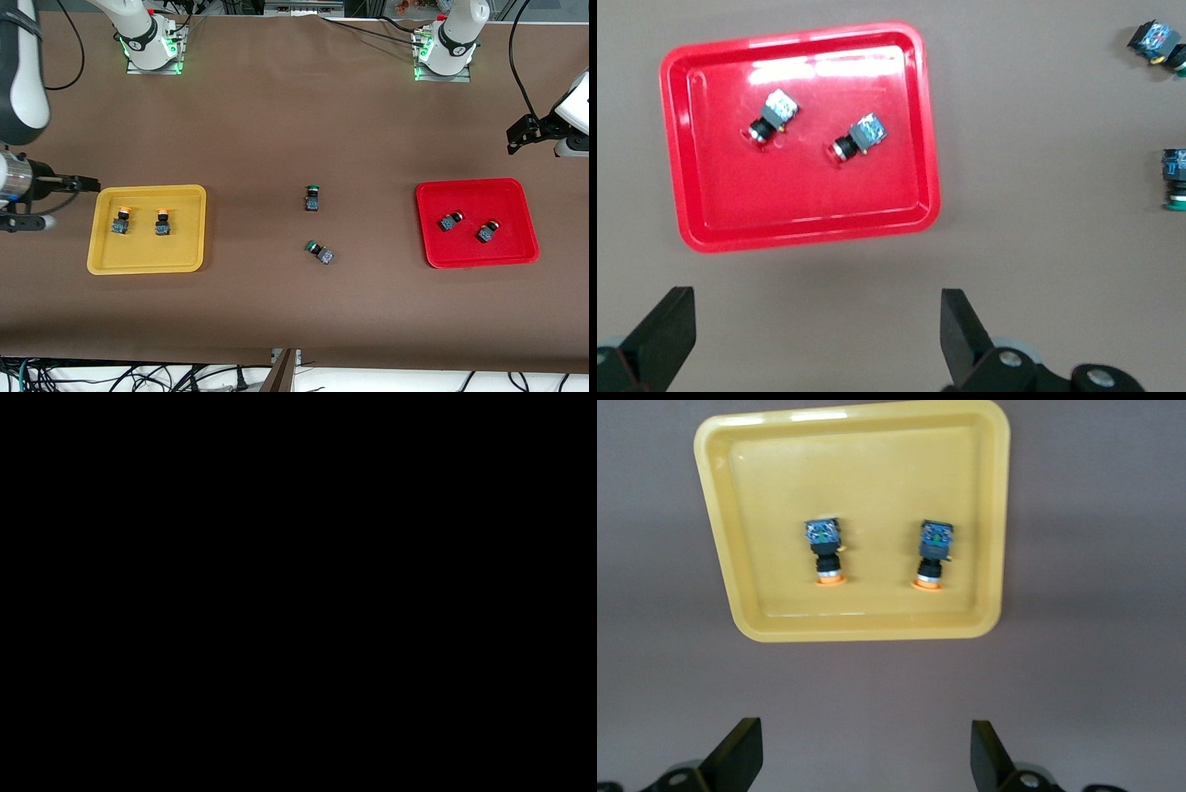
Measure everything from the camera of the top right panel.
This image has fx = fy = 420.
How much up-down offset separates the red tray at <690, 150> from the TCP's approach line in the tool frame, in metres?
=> up: 0.015 metres
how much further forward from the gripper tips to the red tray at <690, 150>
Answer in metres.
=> 0.381 metres
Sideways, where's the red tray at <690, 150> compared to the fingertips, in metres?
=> left: 0.192 metres
